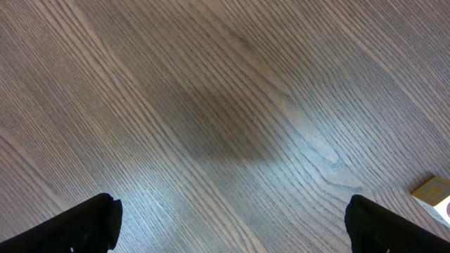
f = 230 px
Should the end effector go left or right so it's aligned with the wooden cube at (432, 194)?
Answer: Right.
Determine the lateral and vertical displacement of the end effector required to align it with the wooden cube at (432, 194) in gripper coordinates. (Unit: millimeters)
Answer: Right by 192 millimeters / down by 77 millimeters.
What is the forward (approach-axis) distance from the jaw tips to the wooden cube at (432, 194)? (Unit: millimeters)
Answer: Roughly 92 millimeters.
